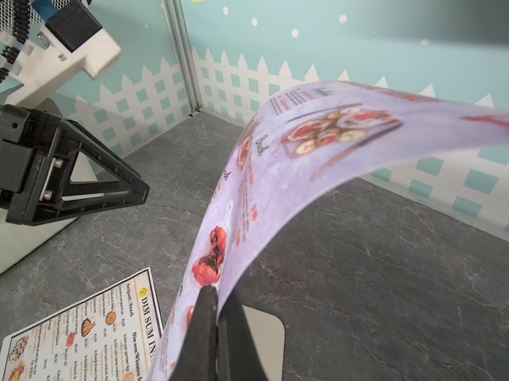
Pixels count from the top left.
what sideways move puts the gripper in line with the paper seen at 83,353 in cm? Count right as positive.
-17
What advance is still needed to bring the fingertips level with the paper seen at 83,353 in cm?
13
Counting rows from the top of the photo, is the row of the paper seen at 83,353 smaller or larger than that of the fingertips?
larger
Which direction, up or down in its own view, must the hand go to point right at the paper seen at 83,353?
down
